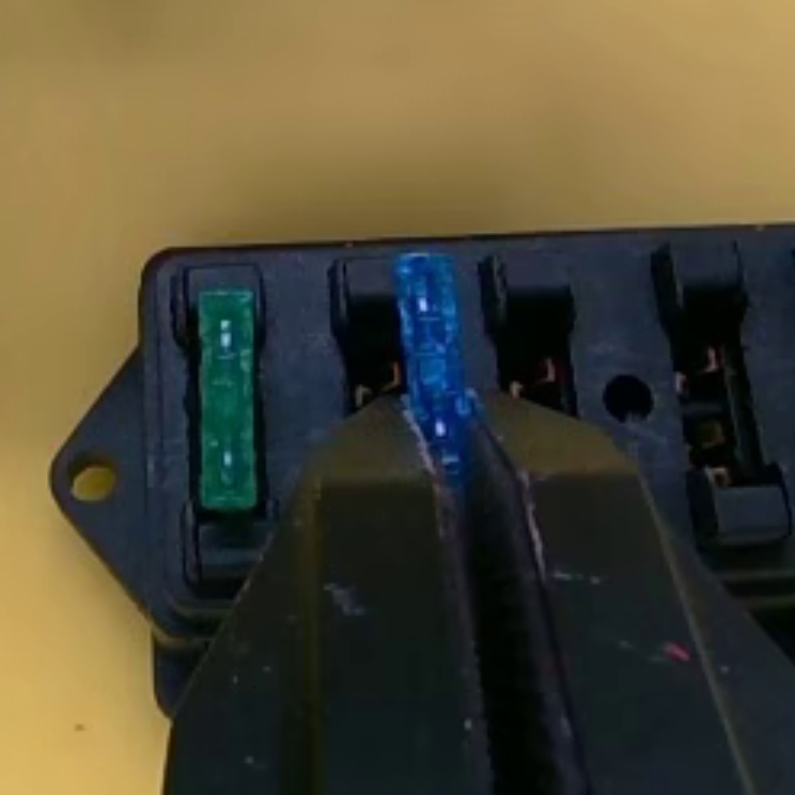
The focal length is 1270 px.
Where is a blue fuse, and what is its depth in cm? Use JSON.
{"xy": [427, 293], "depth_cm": 10.7}
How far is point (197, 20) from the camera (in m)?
0.155
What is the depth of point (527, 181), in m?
0.153
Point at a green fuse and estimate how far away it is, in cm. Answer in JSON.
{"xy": [225, 318], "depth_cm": 12.2}
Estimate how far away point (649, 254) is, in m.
0.128
